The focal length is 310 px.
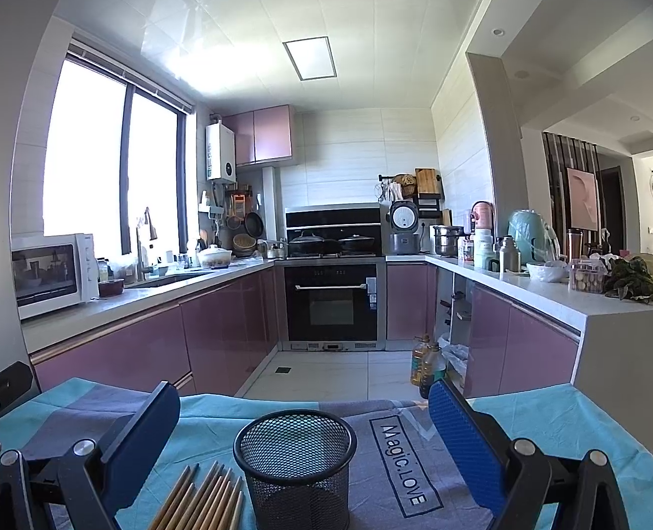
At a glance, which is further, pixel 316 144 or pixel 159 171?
pixel 316 144

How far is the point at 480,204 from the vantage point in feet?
5.234

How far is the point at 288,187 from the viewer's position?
2.875 metres

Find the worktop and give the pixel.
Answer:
[575, 432]

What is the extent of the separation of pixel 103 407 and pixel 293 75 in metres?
2.369

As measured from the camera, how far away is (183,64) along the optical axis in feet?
5.207

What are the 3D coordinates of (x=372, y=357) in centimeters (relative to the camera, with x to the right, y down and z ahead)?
(36.2, 70.3, 227.4)

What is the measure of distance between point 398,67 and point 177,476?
2.499 meters

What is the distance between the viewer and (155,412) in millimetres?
75

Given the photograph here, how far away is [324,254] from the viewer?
2.525 m

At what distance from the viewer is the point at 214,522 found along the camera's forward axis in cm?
16.9

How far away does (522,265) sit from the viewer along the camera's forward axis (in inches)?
53.53

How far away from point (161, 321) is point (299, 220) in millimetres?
1914

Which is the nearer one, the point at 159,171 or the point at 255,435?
the point at 255,435

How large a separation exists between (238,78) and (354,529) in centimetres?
249.8

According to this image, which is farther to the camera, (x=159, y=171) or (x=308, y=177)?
(x=308, y=177)

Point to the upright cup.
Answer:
[298, 477]

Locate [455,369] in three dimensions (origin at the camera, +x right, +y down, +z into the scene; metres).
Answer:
(0.732, 0.563, 1.538)

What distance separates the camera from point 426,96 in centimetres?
237.3
